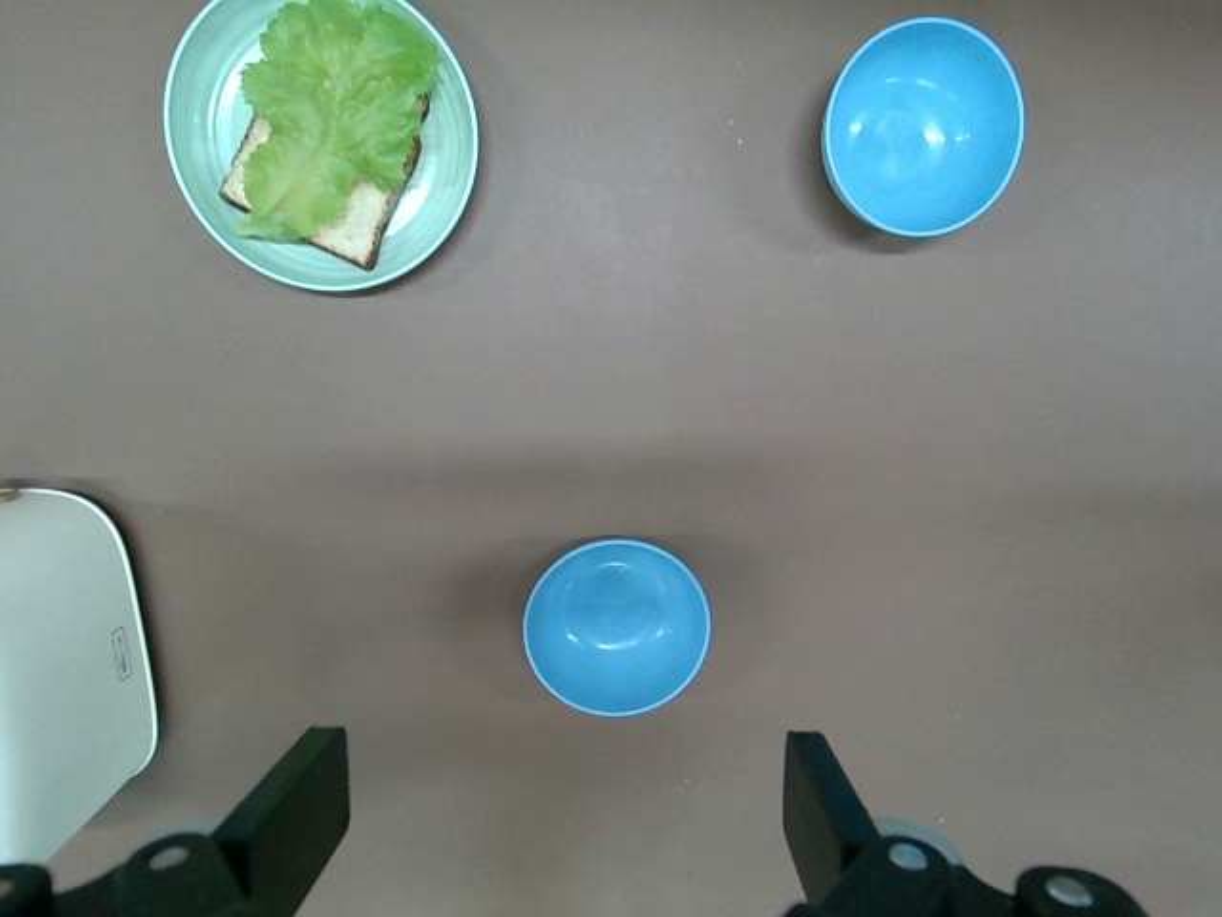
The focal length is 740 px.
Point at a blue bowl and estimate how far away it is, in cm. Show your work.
Location: (923, 123)
Edges: (823, 127), (1024, 127)
Size in the image = 1024 - 823 = 201 px
True size ≈ 13.4 cm
Distance = focal length × true size / size in the image = 740 × 13.4 / 201 = 49.3 cm
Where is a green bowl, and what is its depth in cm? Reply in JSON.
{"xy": [205, 106], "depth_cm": 48.7}
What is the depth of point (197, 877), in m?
0.10
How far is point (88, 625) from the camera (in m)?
0.49
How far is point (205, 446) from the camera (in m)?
0.54
